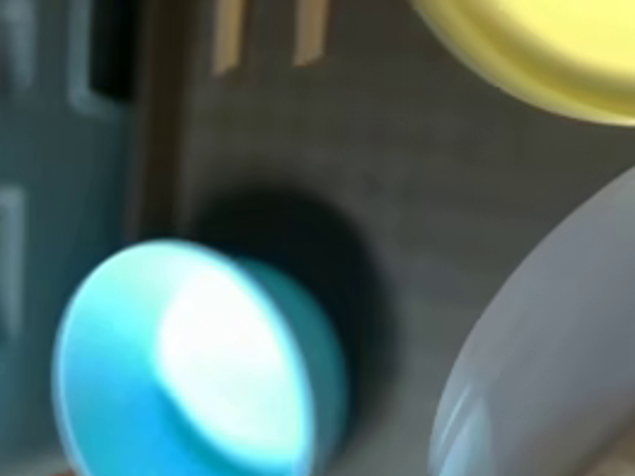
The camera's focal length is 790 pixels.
How far from the camera would you say the surface at [476, 426] is?

3.6 inches

How far from the camera would you say the surface at [274, 283] is?

11.7 inches

How far from the camera would you say the surface at [136, 211] is?

13.7 inches

How far from the camera would you say the surface at [344, 199] is?

12.0 inches

